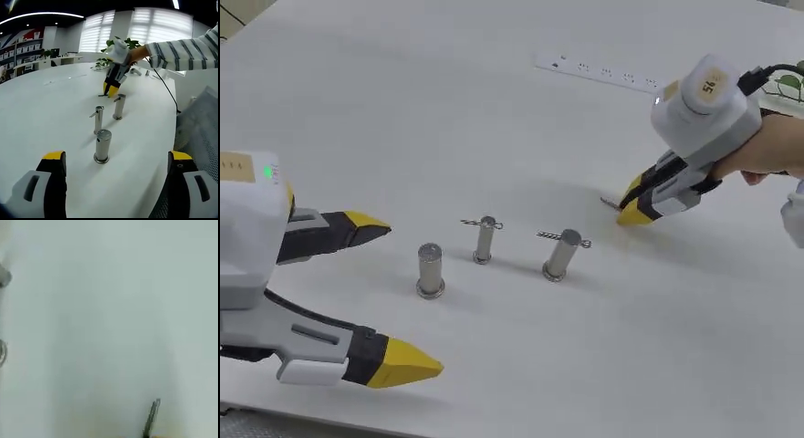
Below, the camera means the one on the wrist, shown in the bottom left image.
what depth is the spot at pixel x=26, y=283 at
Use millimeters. About 180 mm from the camera.
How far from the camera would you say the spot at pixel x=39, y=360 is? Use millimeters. It's 145 mm away.
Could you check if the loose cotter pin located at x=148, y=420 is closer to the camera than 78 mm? nope
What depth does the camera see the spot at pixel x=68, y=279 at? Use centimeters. Maybe 17 cm.
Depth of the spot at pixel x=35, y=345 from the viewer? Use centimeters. That's 15 cm.
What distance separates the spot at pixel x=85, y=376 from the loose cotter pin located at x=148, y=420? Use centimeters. It's about 5 cm.
